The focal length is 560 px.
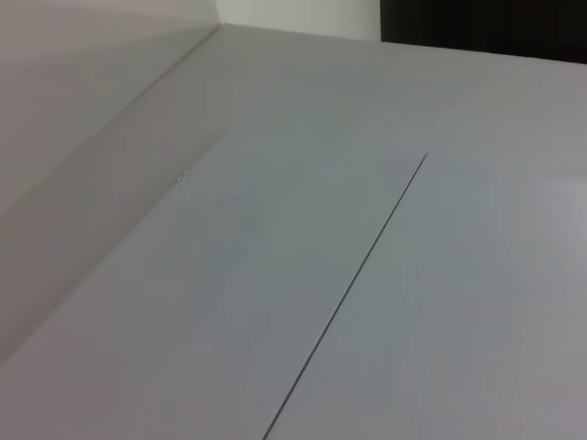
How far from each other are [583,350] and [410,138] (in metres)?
0.47

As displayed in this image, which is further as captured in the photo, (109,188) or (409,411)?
(109,188)

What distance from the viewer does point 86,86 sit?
1119mm

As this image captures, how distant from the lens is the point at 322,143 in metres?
1.02

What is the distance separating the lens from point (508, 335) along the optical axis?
2.264 ft

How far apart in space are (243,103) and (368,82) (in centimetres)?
26.1

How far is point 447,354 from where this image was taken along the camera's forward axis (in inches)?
26.85

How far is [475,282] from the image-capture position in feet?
2.46

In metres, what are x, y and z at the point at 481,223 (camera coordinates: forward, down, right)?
(0.825, 0.001, 0.284)

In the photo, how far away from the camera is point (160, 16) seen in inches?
49.69

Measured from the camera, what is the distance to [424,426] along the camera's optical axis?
624 millimetres

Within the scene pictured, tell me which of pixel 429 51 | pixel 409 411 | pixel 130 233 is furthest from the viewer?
pixel 429 51

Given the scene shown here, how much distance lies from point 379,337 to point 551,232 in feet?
0.98

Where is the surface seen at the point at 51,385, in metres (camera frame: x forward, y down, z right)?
(0.734, 0.213, -0.306)

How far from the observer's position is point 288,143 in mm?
1039

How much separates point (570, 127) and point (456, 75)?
25.9 cm

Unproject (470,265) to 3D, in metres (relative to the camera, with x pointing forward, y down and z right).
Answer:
(0.773, 0.059, 0.251)

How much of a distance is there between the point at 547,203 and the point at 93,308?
0.68 m

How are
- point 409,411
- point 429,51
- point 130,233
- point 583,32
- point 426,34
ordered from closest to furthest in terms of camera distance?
point 409,411 < point 130,233 < point 429,51 < point 583,32 < point 426,34

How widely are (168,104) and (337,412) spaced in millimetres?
798

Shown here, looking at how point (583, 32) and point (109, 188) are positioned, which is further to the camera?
point (583, 32)

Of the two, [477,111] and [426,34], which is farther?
[426,34]

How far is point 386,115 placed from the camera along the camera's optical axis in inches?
41.55
